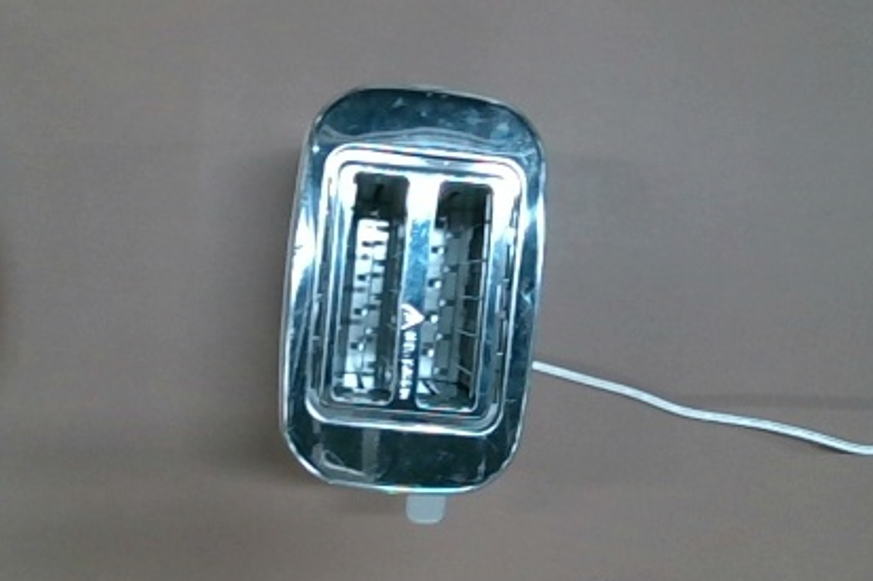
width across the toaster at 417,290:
15 cm.
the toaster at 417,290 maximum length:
24 cm.
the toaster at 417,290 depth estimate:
50 cm.
